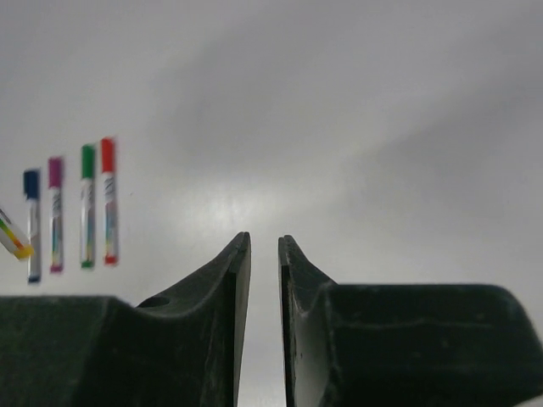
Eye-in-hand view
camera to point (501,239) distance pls 0.229 metres
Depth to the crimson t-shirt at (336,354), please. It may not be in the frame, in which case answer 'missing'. missing
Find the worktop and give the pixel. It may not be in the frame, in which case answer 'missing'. (356,127)
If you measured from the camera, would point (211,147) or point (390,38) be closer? point (390,38)
